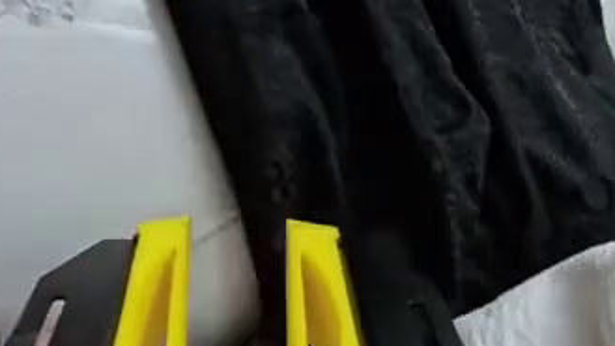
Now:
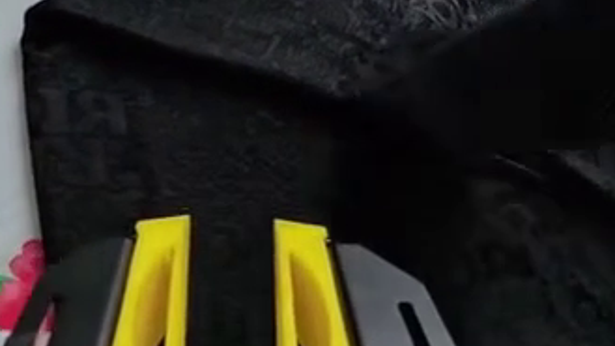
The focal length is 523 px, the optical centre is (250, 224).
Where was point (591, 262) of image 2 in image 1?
[572, 75]
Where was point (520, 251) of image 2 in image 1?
[508, 22]
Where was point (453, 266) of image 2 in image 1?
out of view
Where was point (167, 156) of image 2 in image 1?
out of view
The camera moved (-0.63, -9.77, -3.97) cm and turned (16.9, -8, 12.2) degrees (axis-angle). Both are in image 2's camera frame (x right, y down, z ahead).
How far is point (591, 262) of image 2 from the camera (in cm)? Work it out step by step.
In image 1: (572, 75)
Lens distortion: too large to triangulate
Estimated depth ≈ 37.4 cm
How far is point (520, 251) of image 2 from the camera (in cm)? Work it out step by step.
In image 1: (508, 22)
Lens distortion: too large to triangulate
Estimated depth ≈ 35.0 cm
